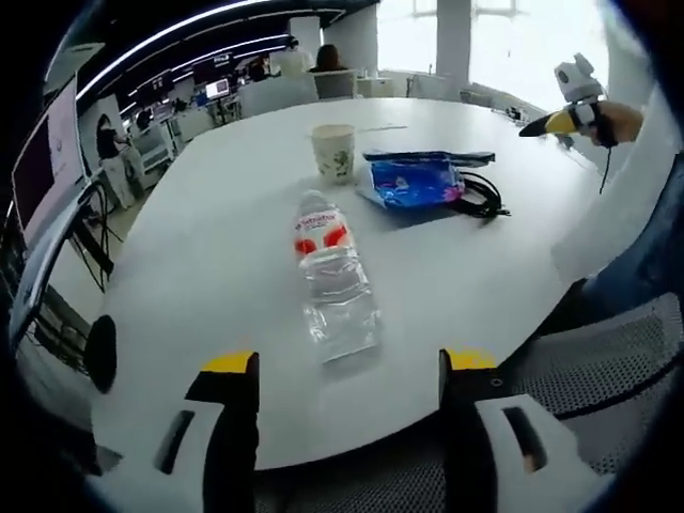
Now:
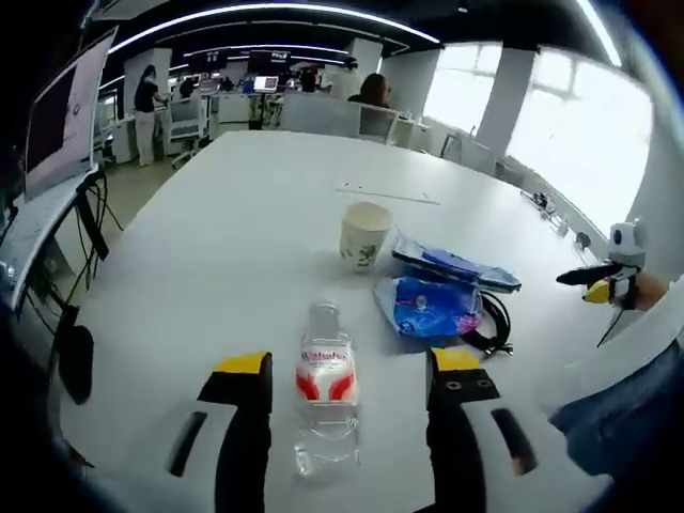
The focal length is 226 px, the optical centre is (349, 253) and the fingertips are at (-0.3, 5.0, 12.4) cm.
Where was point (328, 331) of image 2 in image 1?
[318, 208]
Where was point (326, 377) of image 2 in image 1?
[319, 232]
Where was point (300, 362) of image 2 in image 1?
[296, 234]
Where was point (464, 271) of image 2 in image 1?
[434, 153]
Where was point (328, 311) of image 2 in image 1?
[315, 197]
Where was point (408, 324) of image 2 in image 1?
[393, 199]
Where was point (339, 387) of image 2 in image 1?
[333, 236]
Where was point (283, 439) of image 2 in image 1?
[298, 328]
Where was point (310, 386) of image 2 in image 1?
[307, 244]
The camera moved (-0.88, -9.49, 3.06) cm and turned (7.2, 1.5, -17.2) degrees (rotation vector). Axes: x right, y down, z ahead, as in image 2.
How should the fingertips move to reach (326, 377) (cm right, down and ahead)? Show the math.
In image 1: (319, 232)
Lens distortion: too large to triangulate
Estimated depth ≈ 15.1 cm
Right of the camera ≈ -1.7 cm
Down from the camera ≈ 9.4 cm
Offset = (right, down, depth) − fingertips = (-1.7, 9.4, 15.1) − (-0.3, 5.0, 12.4) = (-1.4, 4.4, 2.7) cm
Between the fingers? no
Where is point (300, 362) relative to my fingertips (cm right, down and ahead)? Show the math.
In image 1: (296, 234)
Lens distortion: too large to triangulate
Estimated depth ≈ 16.4 cm
Right of the camera ≈ -3.9 cm
Down from the camera ≈ 8.9 cm
Offset = (right, down, depth) − fingertips = (-3.9, 8.9, 16.4) − (-0.3, 5.0, 12.4) = (-3.6, 3.9, 4.0) cm
Between the fingers? no
